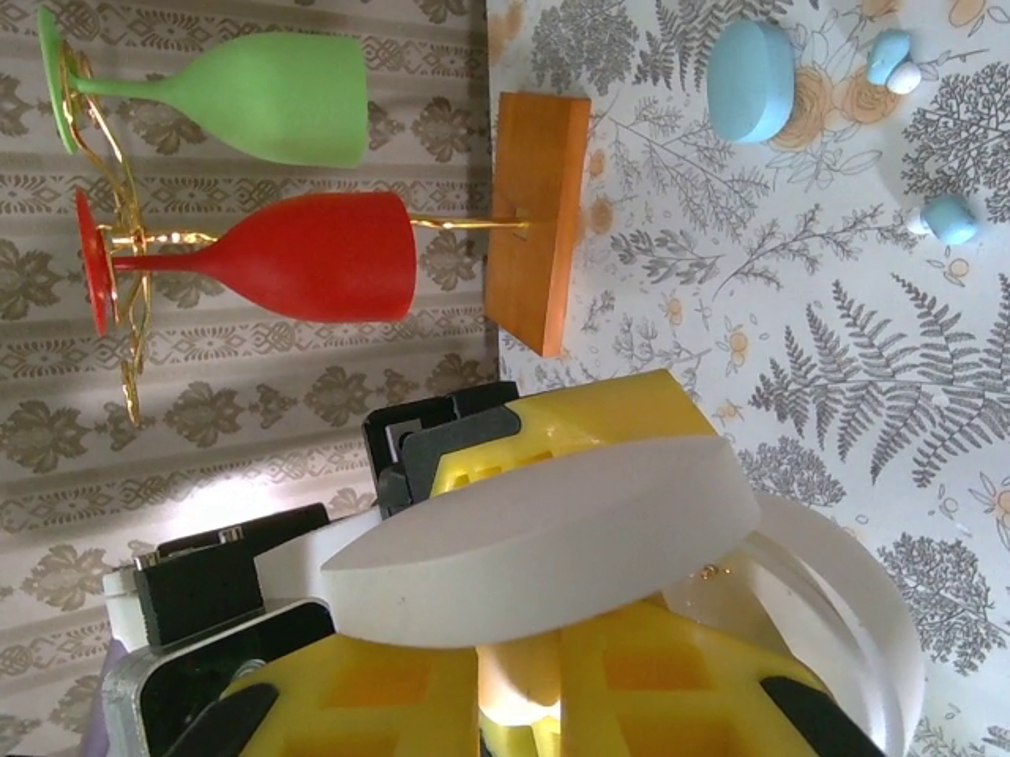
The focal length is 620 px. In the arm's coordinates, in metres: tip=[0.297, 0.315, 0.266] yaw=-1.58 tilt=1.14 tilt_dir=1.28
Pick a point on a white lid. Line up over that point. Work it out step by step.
White lid: pixel (537, 536)
Spot straight below the gripper: right of the image
Error right in the image: about 0.032 m, ignoring height (the point only appears left of the landing spot because of the viewpoint)
Error up in the image: about 0.028 m
Image right, in the arm's axes = (cos(yaw), sin(yaw)) = (cos(-1.58), sin(-1.58)) = (-0.009, -1.000)
Image up, in the arm's axes = (-sin(yaw), cos(yaw)) = (1.000, -0.009)
Move = error right * image right + error up * image up = 0.032 * (-0.009, -1.000) + 0.028 * (1.000, -0.009) = (0.028, -0.032) m
Target = tip + move = (0.297, 0.315) + (0.028, -0.032) = (0.325, 0.283) m
Length of the move = sqrt(0.028^2 + (-0.032)^2) = 0.043 m
Lined up already (within 0.02 m)? 0.043 >= 0.02, so no
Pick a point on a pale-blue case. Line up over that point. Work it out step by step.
Pale-blue case: pixel (750, 79)
Spot straight below the gripper: right of the image
Error right in the image: about -0.166 m
Error up in the image: about 0.141 m
Image right, in the arm's axes = (cos(yaw), sin(yaw)) = (cos(-1.58), sin(-1.58)) = (-0.009, -1.000)
Image up, in the arm's axes = (-sin(yaw), cos(yaw)) = (1.000, -0.009)
Move = error right * image right + error up * image up = -0.166 * (-0.009, -1.000) + 0.141 * (1.000, -0.009) = (0.142, 0.165) m
Target = tip + move = (0.297, 0.315) + (0.142, 0.165) = (0.439, 0.480) m
Length of the move = sqrt(0.142^2 + 0.165^2) = 0.218 m
Lined up already (within 0.02 m)? 0.218 >= 0.02, so no
